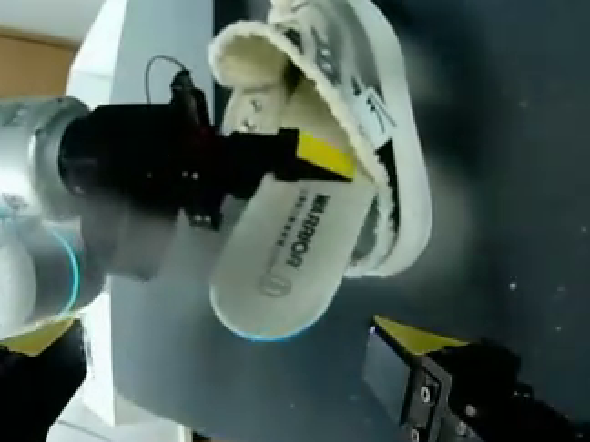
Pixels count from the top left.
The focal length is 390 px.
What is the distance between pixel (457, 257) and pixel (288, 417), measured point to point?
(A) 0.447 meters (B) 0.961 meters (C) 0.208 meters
C
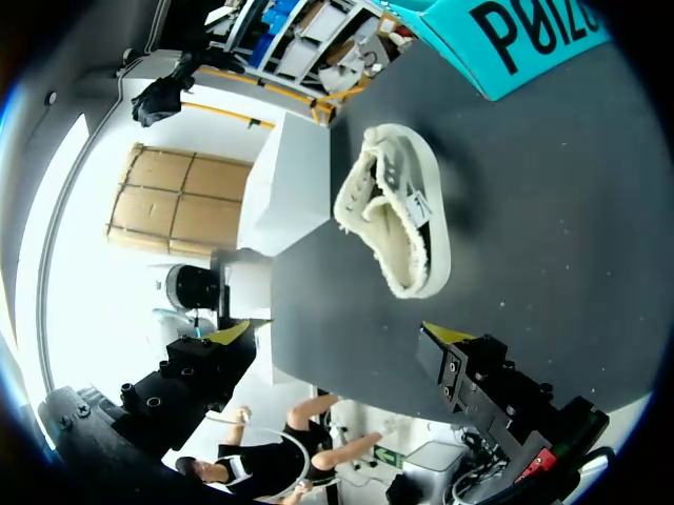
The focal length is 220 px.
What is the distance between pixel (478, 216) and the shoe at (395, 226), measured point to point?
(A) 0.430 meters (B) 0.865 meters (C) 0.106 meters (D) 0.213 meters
C
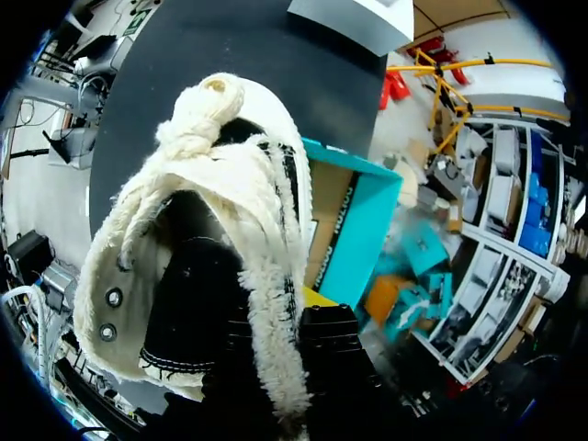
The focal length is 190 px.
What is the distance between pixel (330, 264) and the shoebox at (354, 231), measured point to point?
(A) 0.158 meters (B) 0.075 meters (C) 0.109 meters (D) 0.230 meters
C
